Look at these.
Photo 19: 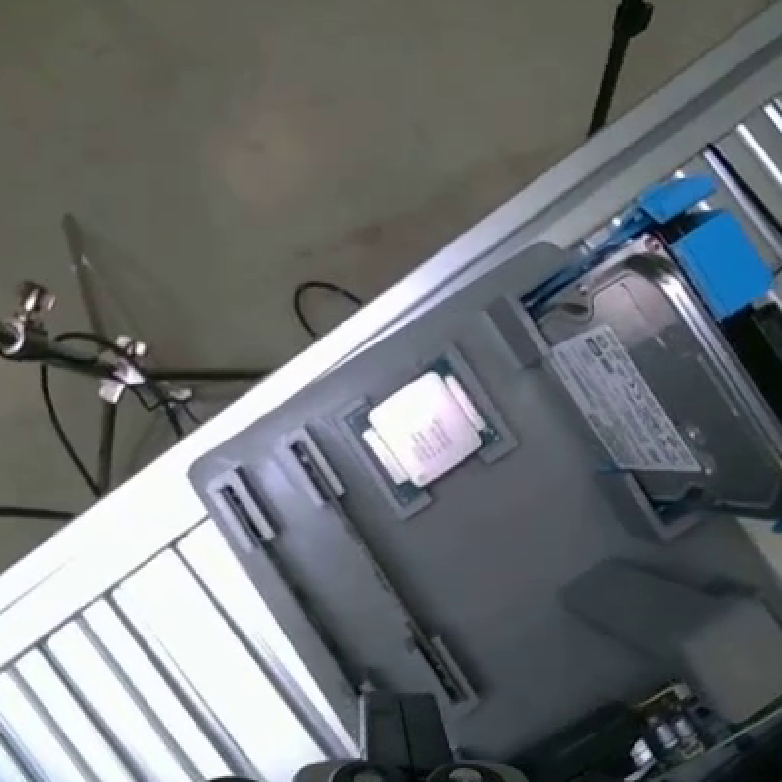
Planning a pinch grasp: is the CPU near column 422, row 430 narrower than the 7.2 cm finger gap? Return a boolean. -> true
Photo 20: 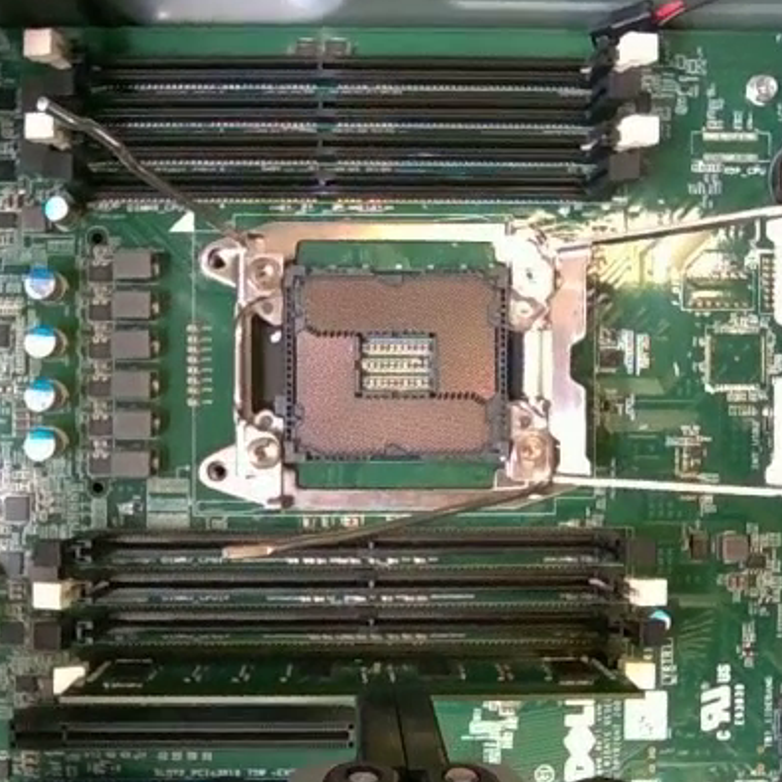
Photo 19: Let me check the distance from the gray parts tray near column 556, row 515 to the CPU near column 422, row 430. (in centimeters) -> 7.7 cm
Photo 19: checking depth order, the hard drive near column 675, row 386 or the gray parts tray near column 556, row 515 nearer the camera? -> the hard drive
